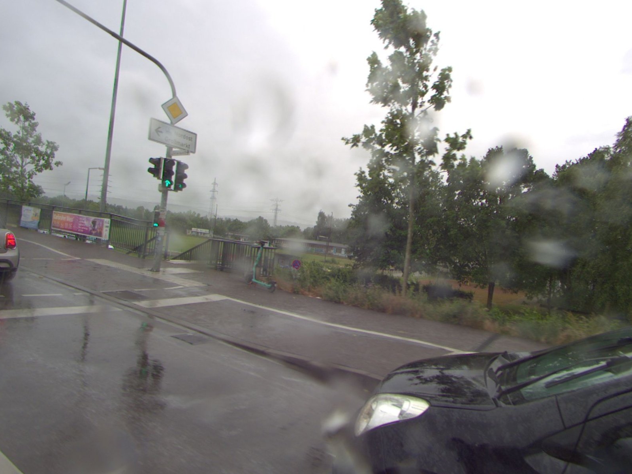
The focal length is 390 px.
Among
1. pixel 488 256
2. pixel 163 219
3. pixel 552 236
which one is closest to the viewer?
pixel 163 219

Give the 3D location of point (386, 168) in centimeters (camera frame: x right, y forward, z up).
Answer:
(206, 1134, 191)

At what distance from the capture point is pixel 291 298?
31.4 ft

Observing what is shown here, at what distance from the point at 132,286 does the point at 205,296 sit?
1.76 m

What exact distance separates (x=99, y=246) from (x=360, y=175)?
11.6 meters

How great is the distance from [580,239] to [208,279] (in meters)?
30.7

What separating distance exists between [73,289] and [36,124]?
21.3 metres

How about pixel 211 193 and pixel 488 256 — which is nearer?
pixel 211 193

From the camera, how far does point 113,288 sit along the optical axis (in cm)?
863

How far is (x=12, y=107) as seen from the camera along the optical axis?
76.3 feet

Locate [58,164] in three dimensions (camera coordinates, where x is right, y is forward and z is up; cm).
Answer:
(-1513, 2409, 409)

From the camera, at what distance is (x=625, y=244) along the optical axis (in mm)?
28259

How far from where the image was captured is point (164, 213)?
1165 centimetres

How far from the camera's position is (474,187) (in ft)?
110

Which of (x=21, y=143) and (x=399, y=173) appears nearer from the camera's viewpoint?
(x=399, y=173)

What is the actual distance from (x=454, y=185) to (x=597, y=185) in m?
11.2

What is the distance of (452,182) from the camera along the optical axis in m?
36.5

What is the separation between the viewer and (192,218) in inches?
477

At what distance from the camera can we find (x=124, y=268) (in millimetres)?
11843

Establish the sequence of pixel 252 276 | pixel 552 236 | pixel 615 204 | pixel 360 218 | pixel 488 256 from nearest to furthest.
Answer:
pixel 252 276 < pixel 615 204 < pixel 552 236 < pixel 488 256 < pixel 360 218

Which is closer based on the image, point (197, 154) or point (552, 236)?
point (197, 154)

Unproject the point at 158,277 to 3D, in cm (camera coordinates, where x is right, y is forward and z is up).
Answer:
(-413, 1055, -105)

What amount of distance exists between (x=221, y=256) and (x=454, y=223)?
71.9 ft
